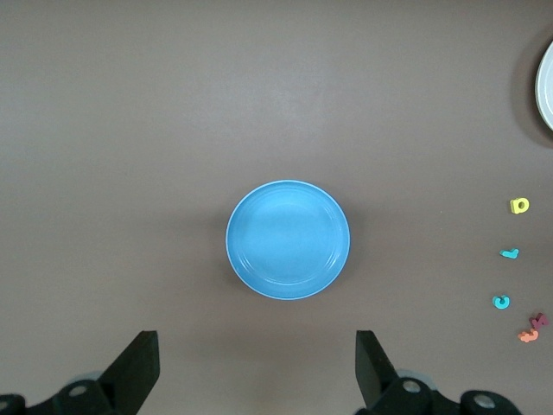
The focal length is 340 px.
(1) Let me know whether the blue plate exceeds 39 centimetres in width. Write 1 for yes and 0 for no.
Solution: 0
